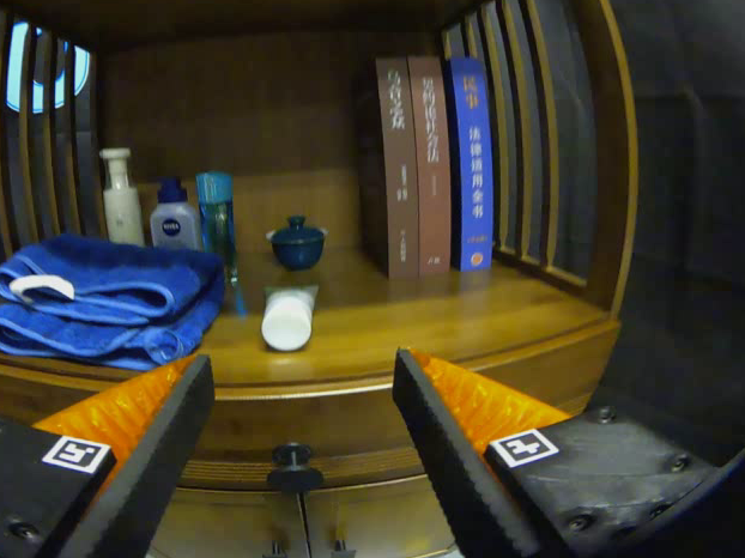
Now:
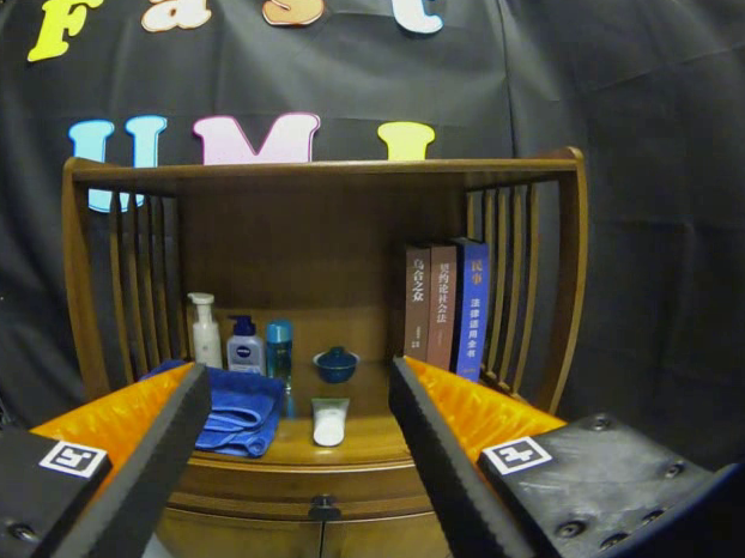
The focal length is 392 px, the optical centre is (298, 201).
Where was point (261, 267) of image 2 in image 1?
[195, 128]
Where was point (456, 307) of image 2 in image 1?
[451, 141]
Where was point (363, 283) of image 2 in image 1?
[324, 138]
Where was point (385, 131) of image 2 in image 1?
hidden
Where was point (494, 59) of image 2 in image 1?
out of view
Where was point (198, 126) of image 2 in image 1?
hidden
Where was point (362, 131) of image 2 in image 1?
hidden
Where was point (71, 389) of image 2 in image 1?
hidden
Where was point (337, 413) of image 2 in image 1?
[299, 301]
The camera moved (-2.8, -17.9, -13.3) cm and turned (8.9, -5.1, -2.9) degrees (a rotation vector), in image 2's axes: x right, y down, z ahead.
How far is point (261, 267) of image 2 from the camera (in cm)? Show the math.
Match in image 1: (195, 128)
Lens distortion: too large to triangulate
Depth ≈ 70.5 cm
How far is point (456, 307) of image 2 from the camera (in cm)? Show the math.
Match in image 1: (451, 141)
Lens distortion: too large to triangulate
Depth ≈ 52.3 cm
